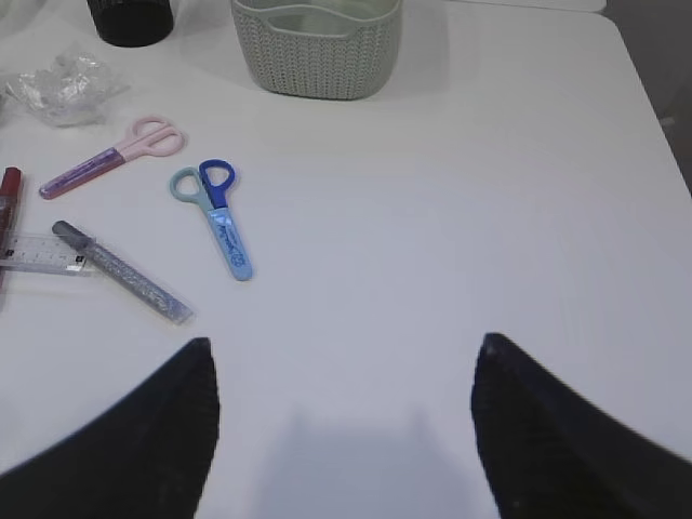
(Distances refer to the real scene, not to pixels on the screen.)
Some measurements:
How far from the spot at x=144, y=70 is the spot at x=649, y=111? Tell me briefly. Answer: About 50.2 cm apart.
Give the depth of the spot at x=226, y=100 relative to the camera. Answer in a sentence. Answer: It's 51.1 cm away.
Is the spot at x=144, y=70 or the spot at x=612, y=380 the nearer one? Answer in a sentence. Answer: The spot at x=612, y=380 is nearer.
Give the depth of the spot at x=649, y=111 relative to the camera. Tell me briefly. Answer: 52.8 cm, roughly.
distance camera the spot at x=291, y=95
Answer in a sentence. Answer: It's 52.0 cm away.
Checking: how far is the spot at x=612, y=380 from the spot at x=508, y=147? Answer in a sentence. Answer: The distance is about 22.4 cm.
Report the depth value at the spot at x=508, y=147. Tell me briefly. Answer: About 48.9 cm from the camera.
